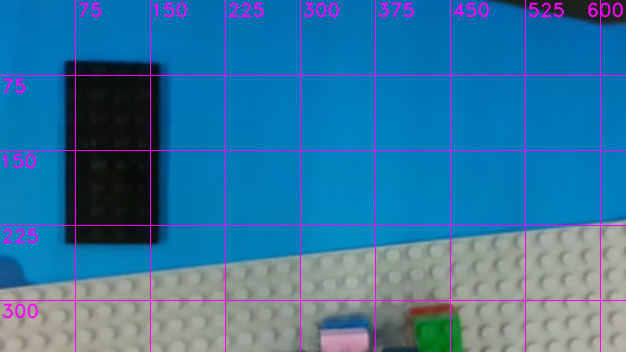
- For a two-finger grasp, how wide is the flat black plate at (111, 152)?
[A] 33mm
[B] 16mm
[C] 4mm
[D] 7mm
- A
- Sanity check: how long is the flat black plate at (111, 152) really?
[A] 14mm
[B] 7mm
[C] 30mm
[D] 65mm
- D
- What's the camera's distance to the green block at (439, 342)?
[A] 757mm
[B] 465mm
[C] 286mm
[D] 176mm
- C
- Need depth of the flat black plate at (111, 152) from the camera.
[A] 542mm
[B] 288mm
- B
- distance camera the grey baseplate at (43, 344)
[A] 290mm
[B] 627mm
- A
